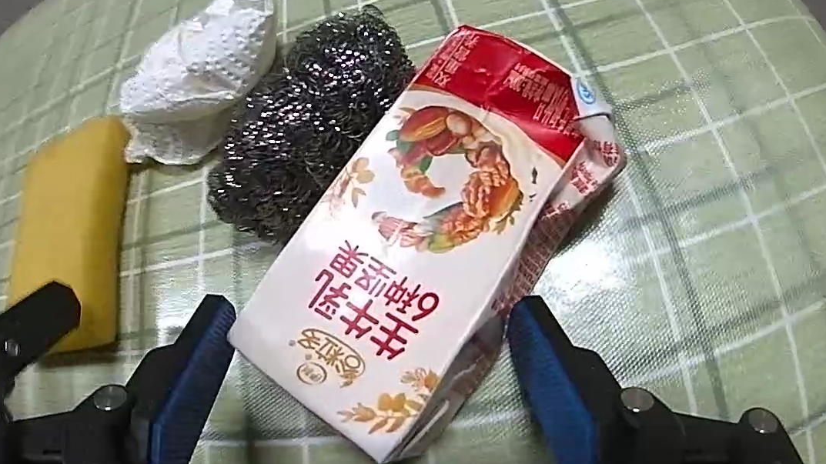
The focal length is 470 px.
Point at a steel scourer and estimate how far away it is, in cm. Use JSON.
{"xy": [305, 126], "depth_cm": 12.1}
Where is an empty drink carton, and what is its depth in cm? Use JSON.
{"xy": [428, 234], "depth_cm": 10.4}
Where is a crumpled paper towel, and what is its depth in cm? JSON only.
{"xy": [205, 68], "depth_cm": 15.4}
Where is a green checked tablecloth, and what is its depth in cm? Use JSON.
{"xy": [713, 34], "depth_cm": 13.3}
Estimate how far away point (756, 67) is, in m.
0.122
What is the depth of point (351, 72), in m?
0.121
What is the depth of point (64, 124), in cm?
23.6
